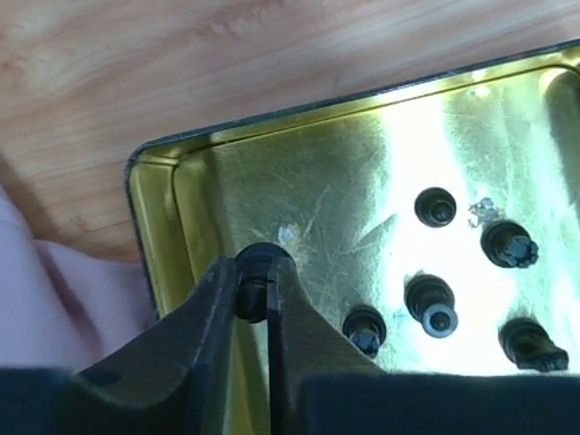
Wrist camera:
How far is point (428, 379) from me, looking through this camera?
About 33 millimeters
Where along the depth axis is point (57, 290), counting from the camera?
About 237 millimeters
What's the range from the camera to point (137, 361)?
About 80 millimeters
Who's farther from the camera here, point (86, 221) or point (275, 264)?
Point (86, 221)
